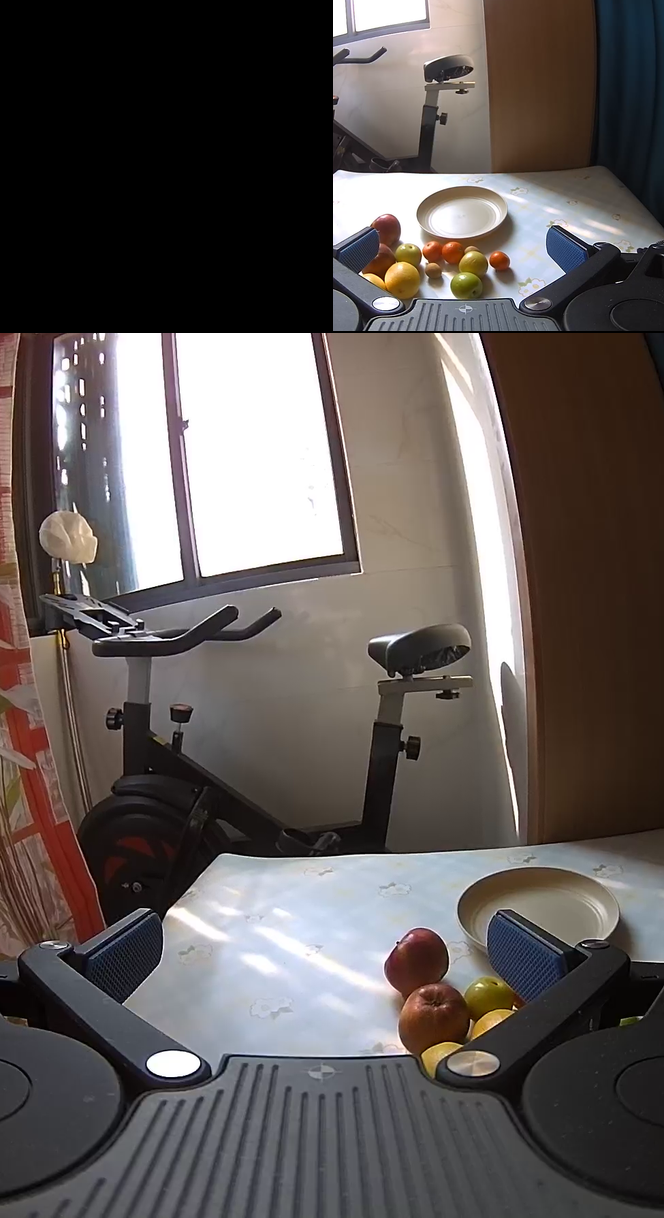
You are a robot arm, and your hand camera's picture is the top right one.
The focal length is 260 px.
[request] Width of the empty cream plate @ (462, 216) please. Use meters. Just the number.
[reply] 0.195
